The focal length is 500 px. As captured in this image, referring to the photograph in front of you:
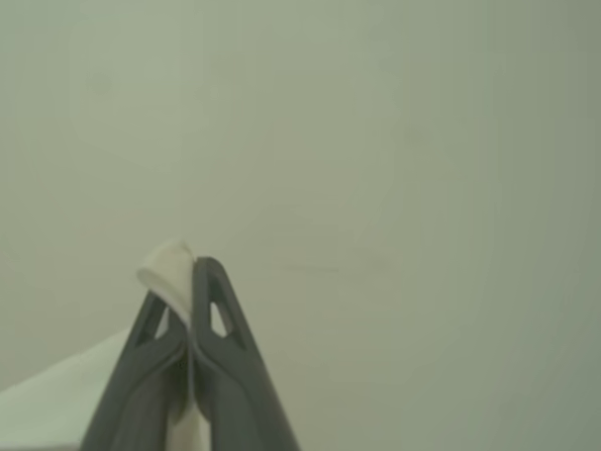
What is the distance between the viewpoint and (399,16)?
17.00 inches

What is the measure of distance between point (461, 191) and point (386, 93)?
98 mm

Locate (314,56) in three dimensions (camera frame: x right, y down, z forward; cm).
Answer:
(1.0, -13.8, 42.5)

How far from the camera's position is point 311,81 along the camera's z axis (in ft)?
1.389

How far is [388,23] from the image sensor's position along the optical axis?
0.431 meters

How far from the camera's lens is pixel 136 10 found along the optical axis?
41.5 cm

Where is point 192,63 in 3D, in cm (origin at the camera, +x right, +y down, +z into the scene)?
(-9.1, -13.7, 41.8)

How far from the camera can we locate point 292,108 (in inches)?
16.57

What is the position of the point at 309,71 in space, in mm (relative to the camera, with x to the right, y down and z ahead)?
(6, -126, 424)

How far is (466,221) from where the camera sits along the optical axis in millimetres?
422

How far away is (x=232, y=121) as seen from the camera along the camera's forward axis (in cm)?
41.8

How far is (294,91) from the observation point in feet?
1.384

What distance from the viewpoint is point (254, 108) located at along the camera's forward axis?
0.420m

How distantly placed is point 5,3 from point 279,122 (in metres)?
0.260
